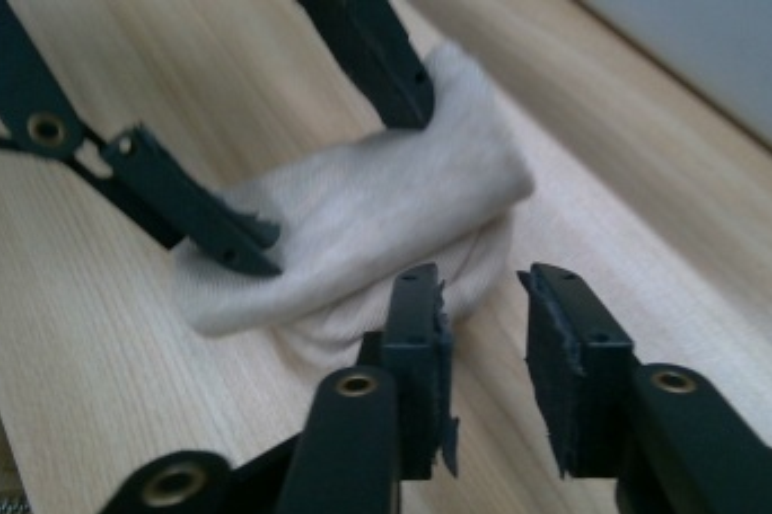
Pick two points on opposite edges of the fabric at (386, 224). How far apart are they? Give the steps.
Actual size: about 7.9 cm
Opposite edges: (228, 332), (512, 140)
Size in the image = sqrt((512 - 228)^2 + (332 - 140)^2) = 343 px
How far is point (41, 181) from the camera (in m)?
0.163
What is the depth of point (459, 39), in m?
0.174
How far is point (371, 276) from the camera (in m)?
0.099
